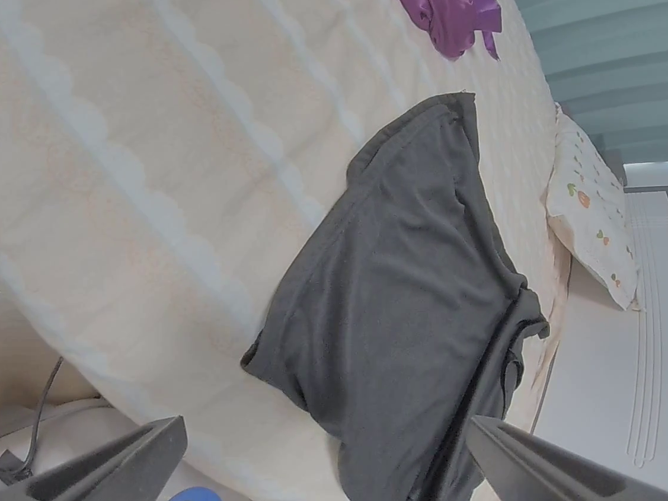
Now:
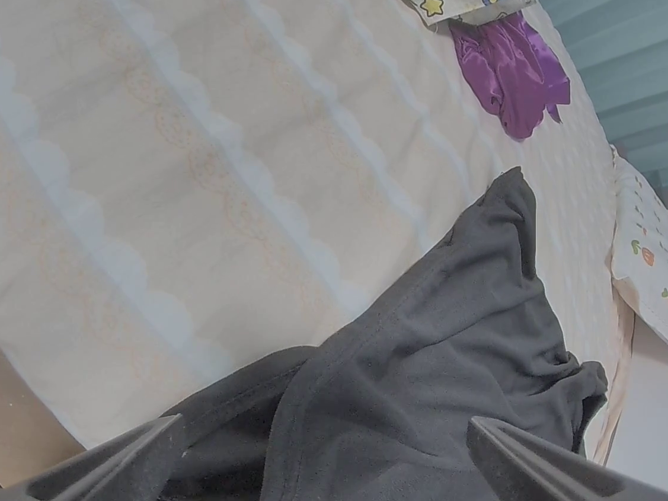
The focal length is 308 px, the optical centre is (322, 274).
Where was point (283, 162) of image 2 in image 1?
[205, 19]
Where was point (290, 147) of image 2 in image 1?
[213, 9]
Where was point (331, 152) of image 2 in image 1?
[252, 19]
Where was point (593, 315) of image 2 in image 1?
[526, 243]
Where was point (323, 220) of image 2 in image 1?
[239, 68]
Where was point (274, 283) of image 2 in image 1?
[188, 108]
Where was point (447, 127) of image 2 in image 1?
[371, 25]
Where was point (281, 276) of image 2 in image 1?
[194, 104]
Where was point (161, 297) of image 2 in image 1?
[82, 107]
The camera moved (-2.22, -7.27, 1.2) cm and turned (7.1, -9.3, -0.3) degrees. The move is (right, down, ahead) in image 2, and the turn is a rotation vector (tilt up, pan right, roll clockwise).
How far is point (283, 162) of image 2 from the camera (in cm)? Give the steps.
Same point in image 1: (205, 19)
Lens distortion: too large to triangulate
Depth: about 15.8 cm
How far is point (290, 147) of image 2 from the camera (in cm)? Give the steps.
Same point in image 1: (213, 9)
Lens distortion: too large to triangulate
Depth: about 16.1 cm
